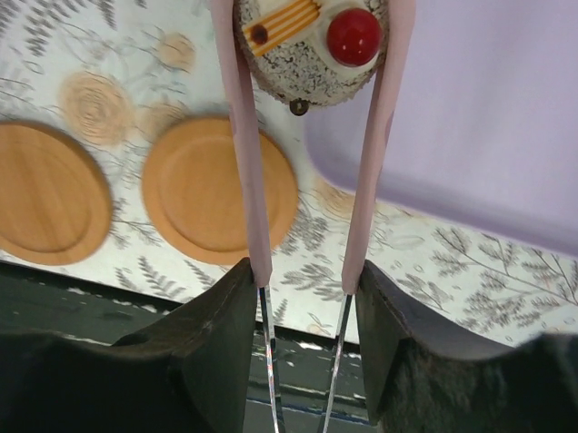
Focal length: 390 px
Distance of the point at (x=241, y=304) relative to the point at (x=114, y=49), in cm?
17.1
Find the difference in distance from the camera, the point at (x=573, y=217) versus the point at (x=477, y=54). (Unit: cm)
2.8
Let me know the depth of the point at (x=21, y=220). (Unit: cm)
24.4
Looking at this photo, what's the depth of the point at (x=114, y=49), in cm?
20.6
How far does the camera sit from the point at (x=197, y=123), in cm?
21.1
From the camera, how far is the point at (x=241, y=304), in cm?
9.8
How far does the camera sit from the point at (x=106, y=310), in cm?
27.2
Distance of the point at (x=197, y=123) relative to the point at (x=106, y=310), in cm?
15.0
